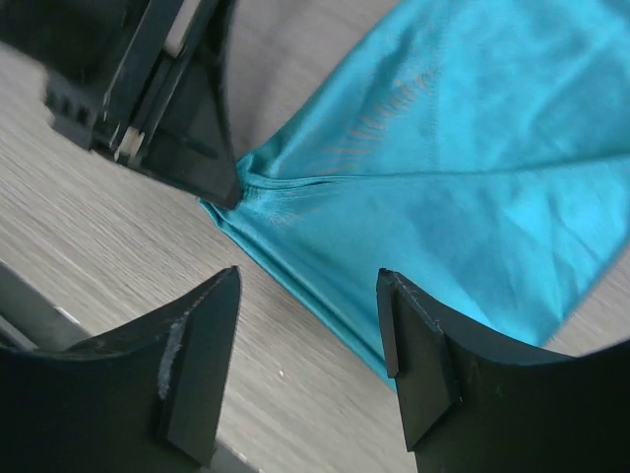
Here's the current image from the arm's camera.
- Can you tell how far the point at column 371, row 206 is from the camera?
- about 242 millimeters
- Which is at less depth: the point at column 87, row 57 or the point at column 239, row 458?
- the point at column 87, row 57
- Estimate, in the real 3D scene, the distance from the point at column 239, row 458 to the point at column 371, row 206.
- about 178 millimeters
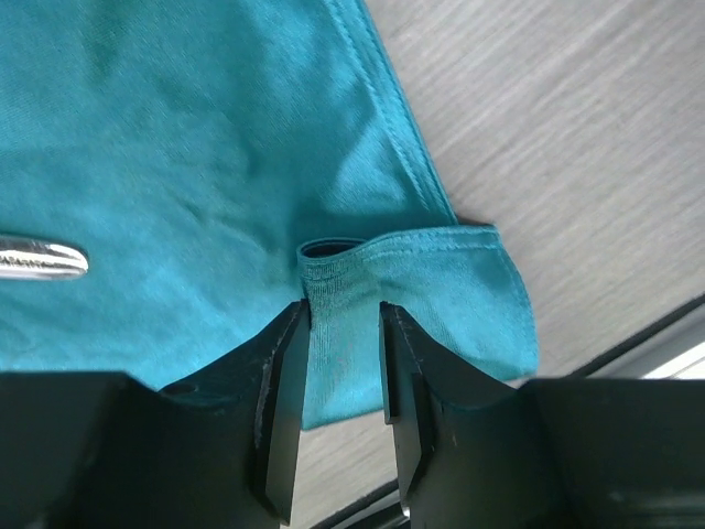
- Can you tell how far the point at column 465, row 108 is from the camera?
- about 139 millimeters
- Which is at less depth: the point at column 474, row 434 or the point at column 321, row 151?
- the point at column 474, row 434
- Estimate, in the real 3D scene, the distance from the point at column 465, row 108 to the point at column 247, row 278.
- about 96 millimeters
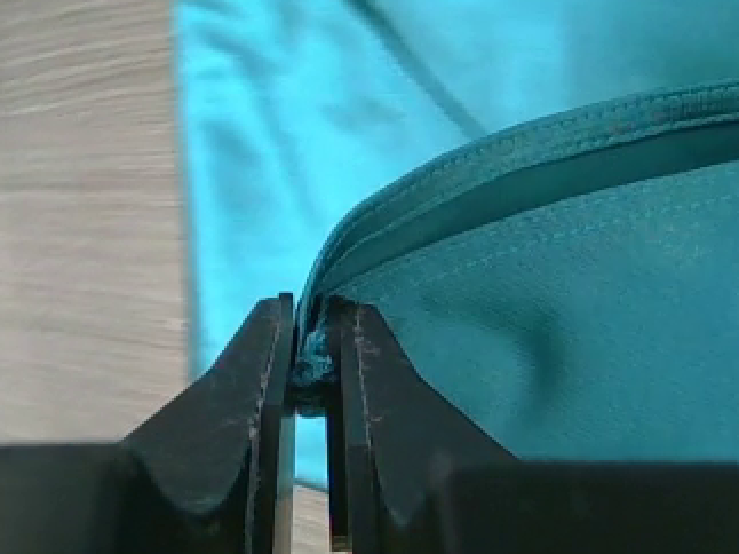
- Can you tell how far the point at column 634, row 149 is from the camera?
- about 156 millimeters
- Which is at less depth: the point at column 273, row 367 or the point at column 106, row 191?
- the point at column 273, row 367
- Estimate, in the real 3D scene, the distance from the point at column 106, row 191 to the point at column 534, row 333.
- about 232 millimeters
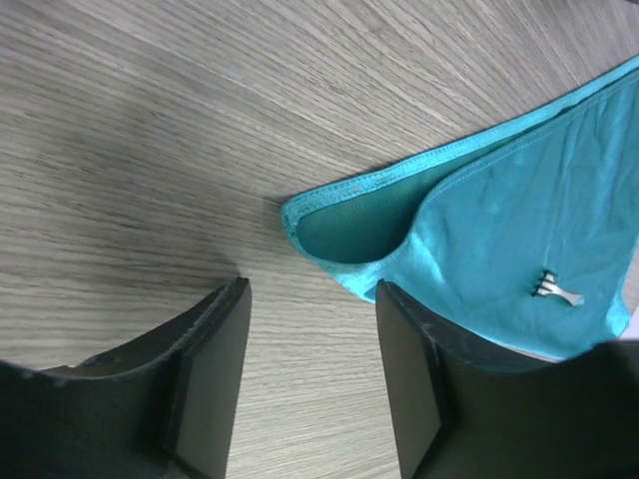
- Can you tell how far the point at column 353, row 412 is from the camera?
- about 237 millimeters
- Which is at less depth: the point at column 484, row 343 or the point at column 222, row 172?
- the point at column 484, row 343
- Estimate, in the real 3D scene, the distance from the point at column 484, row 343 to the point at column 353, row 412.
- about 171 millimeters
